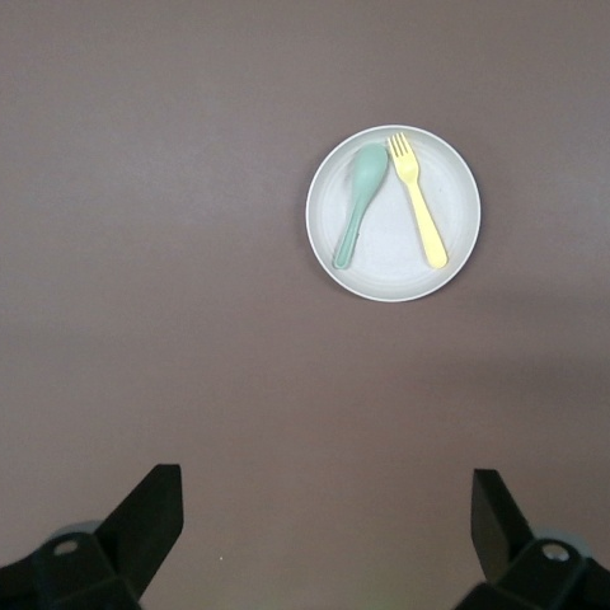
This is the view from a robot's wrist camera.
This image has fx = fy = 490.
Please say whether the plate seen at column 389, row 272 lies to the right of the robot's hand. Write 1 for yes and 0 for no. 1
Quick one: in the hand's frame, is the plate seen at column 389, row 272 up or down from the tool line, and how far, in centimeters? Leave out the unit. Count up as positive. 7.0
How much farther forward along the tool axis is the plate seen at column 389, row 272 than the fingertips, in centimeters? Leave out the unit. 44.0
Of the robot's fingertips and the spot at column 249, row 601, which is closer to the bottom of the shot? the spot at column 249, row 601
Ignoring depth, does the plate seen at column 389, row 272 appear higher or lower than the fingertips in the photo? higher
